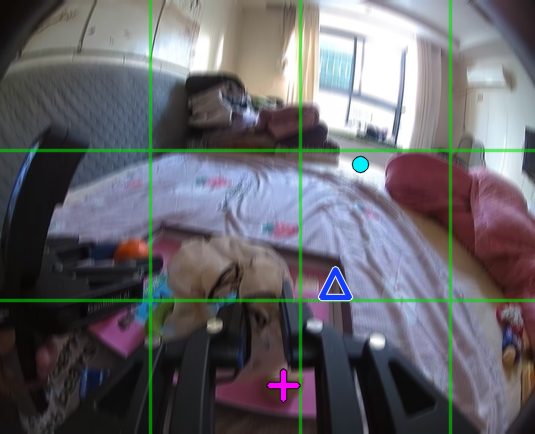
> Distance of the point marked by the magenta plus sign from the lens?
About 126mm.
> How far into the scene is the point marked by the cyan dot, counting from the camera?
About 1346mm.
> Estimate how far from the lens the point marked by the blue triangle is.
About 267mm.
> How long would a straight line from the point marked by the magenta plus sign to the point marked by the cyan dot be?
About 1539mm.
